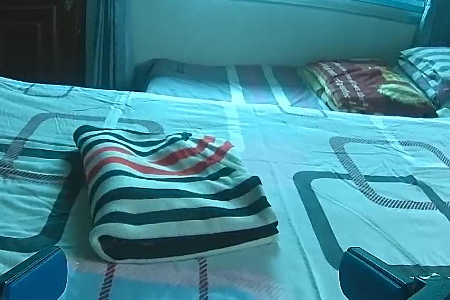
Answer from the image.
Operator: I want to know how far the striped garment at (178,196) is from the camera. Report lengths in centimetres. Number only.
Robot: 47.9
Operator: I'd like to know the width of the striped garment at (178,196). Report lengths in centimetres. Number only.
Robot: 21.2
